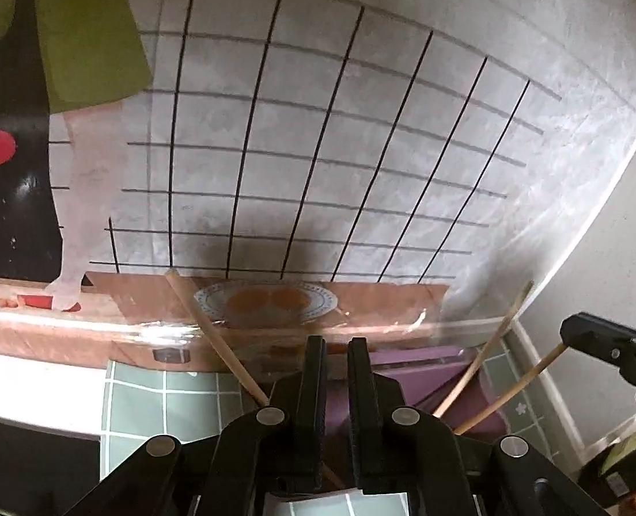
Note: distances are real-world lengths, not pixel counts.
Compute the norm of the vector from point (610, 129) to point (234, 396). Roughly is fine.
42 cm
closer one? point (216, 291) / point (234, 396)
Point (216, 291)
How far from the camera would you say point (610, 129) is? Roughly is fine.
22 cm
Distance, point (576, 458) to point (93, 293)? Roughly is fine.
49 cm
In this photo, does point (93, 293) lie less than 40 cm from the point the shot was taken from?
Yes
